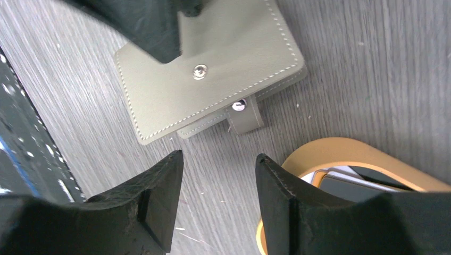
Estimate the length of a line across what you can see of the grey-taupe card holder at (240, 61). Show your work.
Physical span ≈ 10.5 cm
Edge pixels: (125, 100), (295, 43)
Span in the image = √((295 - 125)² + (100 - 43)²) = 179 px
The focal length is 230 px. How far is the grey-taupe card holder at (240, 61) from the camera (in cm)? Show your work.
Distance = focal length · physical span / span in the image = 230 · 10.5 / 179 = 13.5 cm
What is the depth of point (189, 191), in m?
0.21
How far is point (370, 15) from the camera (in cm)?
12.9
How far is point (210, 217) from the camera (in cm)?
21.3
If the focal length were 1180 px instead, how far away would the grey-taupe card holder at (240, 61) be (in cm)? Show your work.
Distance = focal length · physical span / span in the image = 1180 · 10.5 / 179 = 69.2 cm
